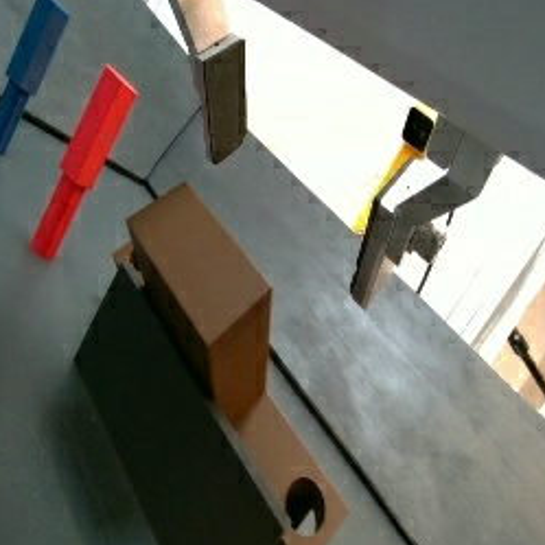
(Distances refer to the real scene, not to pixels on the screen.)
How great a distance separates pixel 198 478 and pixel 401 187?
4.37 inches

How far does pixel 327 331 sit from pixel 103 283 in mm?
249

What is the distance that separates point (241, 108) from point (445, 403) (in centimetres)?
34.1

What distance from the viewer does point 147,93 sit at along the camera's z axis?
1.648 feet

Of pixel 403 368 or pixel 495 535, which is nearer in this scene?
pixel 495 535

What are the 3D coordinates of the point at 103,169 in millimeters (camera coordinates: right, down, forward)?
(-211, -97, 424)

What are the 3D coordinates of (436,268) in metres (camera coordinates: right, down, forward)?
(0.248, -0.005, 0.519)

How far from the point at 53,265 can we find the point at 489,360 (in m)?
0.492

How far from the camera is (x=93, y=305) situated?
0.220 meters

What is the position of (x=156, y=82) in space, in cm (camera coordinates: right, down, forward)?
(-17.7, -21.8, 52.0)

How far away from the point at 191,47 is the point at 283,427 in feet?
0.454

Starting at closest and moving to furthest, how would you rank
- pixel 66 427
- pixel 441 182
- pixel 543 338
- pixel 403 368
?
pixel 441 182 → pixel 66 427 → pixel 403 368 → pixel 543 338

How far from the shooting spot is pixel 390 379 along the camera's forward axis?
15.06 inches

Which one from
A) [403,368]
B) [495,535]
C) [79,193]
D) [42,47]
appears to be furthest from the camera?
[403,368]

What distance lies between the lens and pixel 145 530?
0.459ft

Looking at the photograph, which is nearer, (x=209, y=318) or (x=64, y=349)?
(x=209, y=318)

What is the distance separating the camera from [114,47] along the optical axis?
0.450 m

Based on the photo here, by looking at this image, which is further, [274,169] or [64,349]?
[274,169]

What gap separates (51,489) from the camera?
0.125 meters

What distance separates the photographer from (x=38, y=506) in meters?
0.118

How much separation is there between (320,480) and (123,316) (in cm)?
11.3

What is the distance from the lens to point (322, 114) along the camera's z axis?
0.710 m

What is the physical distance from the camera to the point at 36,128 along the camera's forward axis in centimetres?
36.0
